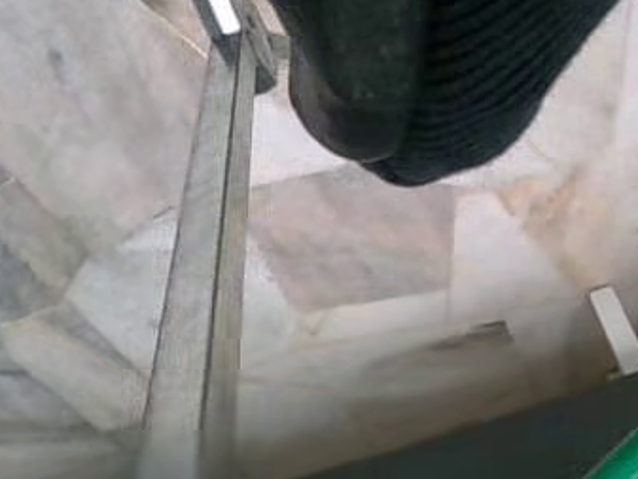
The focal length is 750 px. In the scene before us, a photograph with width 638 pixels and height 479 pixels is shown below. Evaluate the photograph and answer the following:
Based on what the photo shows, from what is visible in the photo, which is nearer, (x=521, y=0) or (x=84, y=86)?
(x=521, y=0)

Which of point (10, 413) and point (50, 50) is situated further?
point (10, 413)

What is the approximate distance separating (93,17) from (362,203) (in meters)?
0.374

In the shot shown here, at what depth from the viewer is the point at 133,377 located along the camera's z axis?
114.3cm

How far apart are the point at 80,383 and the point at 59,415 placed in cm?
8.1

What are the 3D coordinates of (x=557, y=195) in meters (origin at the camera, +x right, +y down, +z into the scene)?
(0.311, -0.057, 0.974)

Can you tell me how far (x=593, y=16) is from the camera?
7.4cm

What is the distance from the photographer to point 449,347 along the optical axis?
115.3cm

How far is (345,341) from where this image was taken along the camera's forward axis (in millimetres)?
1126

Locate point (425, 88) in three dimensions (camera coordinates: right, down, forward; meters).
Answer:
(0.011, -0.015, 0.077)

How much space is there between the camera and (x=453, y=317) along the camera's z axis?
1110 millimetres

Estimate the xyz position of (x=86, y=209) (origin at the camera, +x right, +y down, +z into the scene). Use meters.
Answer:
(-0.274, -0.037, 0.939)

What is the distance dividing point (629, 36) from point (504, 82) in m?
0.846

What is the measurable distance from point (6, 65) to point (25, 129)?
0.257ft

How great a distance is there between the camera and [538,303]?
1109mm

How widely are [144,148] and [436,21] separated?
84.3 cm

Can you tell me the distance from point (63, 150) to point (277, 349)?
0.418 meters

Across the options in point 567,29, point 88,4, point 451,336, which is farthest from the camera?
point 451,336

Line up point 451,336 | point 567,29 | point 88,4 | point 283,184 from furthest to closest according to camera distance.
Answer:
point 451,336, point 283,184, point 88,4, point 567,29

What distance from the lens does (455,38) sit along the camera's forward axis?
75mm

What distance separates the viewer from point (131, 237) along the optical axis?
972 mm

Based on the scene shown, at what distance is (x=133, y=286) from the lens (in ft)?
3.366

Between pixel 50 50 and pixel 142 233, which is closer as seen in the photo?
pixel 50 50
